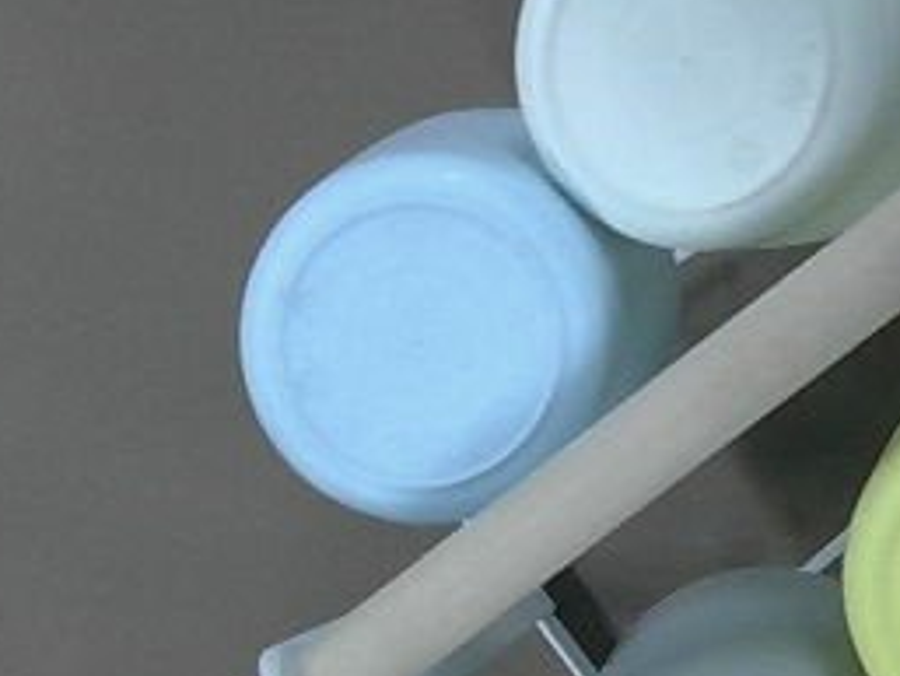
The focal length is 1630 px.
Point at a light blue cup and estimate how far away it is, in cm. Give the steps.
Position in the image: (446, 320)
Endpoints: (279, 444), (573, 206)
Apparent size = sqrt((573 - 279)^2 + (444 - 206)^2) = 378 px
Physical size ≈ 5.8 cm
Depth = focal length * physical size / apparent size = 1630 * 5.8 / 378 = 25.0 cm
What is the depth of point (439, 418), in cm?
24.7
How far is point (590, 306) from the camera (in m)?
0.246
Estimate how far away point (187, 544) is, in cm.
41.7
